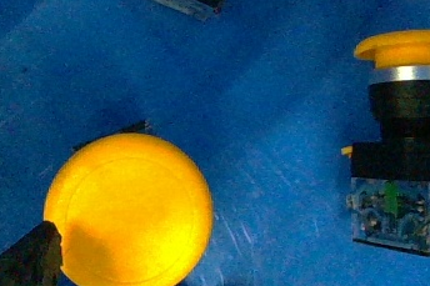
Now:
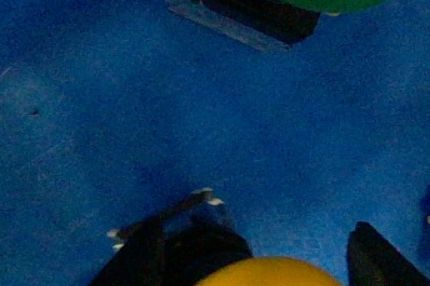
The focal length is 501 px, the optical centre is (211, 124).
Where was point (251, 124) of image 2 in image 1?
[195, 77]
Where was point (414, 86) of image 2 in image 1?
[327, 47]
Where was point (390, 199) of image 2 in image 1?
[312, 137]
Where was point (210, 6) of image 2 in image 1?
out of view
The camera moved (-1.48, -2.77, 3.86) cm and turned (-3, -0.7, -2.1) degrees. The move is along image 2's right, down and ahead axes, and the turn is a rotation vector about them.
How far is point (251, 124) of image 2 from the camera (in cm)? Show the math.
Same point in image 1: (195, 77)
Lens distortion: small
With the camera's turn undone = (195, 77) rotated by (3, 0.7, 2.1) degrees = (203, 50)
Parallax in y = 50 - 124 = -74 px
Pixels from centre = 50 - 124 = -74 px
Depth = (focal length * move down - pixels from centre * move ahead) / parallax = (501 * (-2.77) - (-74) * 3.86) / (-74) = (-1387.77 - (-285.64)) / (-74) = -1102.13 / (-74) = 14.9 cm
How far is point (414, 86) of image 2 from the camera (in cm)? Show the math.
Same point in image 1: (327, 47)
Lens distortion: small
With the camera's turn undone = (327, 47) rotated by (3, 0.7, 2.1) degrees = (338, 24)
Parallax in x = 338 - 414 = -76 px
Pixels from centre = 338 - 211 = 127 px
Depth = (focal length * move right - pixels from centre * move ahead) / parallax = (501 * (-1.48) - 127 * 3.86) / (-76) = (-741.48 - 490.22) / (-76) = -1231.7 / (-76) = 16.2 cm
